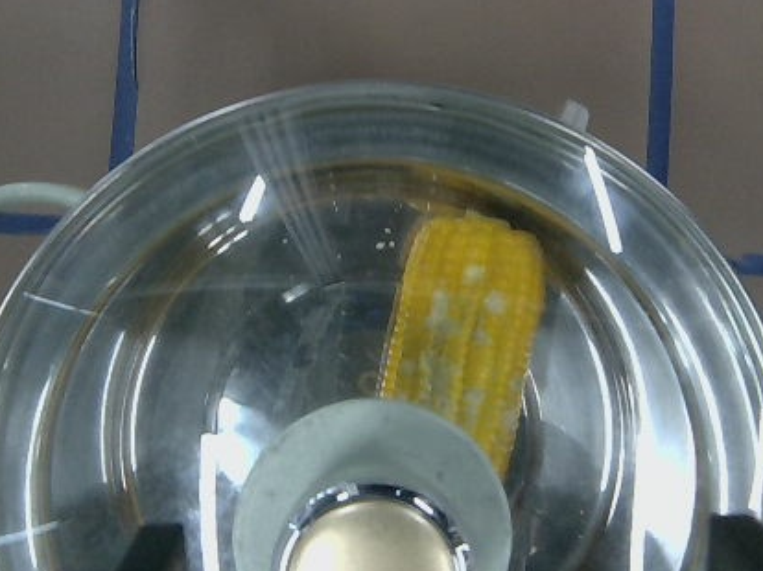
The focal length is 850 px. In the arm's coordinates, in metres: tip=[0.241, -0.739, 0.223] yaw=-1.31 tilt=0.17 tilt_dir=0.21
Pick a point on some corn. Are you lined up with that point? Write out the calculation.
Corn: at (470, 301)
Spot straight below the gripper: (432, 502)
Offset right in the image ≈ 0.020 m
Offset up in the image ≈ 0.044 m
Image right, in the arm's axes = (cos(yaw), sin(yaw)) = (cos(-1.31), sin(-1.31)) = (0.258, -0.966)
Image up, in the arm's axes = (-sin(yaw), cos(yaw)) = (0.966, 0.258)
Move = offset right * image right + offset up * image up = 0.020 * (0.258, -0.966) + 0.044 * (0.966, 0.258) = (0.048, -0.008) m
Target = tip + move = (0.241, -0.739) + (0.048, -0.008) = (0.289, -0.747) m
Length of the move = sqrt(0.048^2 + (-0.008)^2) = 0.049 m
Lined up (within 0.02 m)? 0.049 >= 0.02, so no
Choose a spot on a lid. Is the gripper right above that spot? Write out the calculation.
Lid: at (209, 306)
Spot straight below the gripper: (432, 502)
Offset right in the image ≈ -0.074 m
Offset up in the image ≈ 0.044 m
Image right, in the arm's axes = (cos(yaw), sin(yaw)) = (cos(-1.31), sin(-1.31)) = (0.258, -0.966)
Image up, in the arm's axes = (-sin(yaw), cos(yaw)) = (0.966, 0.258)
Move = offset right * image right + offset up * image up = -0.074 * (0.258, -0.966) + 0.044 * (0.966, 0.258) = (0.023, 0.083) m
Target = tip + move = (0.241, -0.739) + (0.023, 0.083) = (0.264, -0.656) m
Length of the move = sqrt(0.023^2 + 0.083^2) = 0.086 m
Lined up (within 0.02 m)? 0.086 >= 0.02, so no
